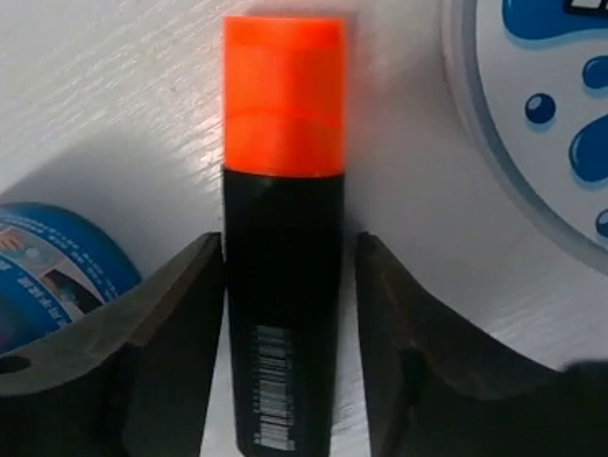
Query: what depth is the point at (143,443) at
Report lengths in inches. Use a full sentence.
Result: Measured from the camera, the point at (143,443) is 3.4 in away.
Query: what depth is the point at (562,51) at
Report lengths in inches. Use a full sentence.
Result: Measured from the camera, the point at (562,51) is 2.6 in away.
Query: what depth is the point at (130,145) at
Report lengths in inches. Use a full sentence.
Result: Measured from the camera, the point at (130,145) is 6.1 in away.
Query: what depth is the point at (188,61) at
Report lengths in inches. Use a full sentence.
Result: Measured from the camera, the point at (188,61) is 5.8 in away.
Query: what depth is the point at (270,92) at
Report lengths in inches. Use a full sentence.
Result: Measured from the camera, the point at (270,92) is 4.9 in away.
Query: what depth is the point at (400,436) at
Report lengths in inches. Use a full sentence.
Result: Measured from the camera, the point at (400,436) is 3.1 in away.
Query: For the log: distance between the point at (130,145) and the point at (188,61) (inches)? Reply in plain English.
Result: Straight-line distance, the point at (130,145) to the point at (188,61): 1.0 in.
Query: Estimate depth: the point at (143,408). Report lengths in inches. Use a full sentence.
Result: The point at (143,408) is at a depth of 3.4 in.
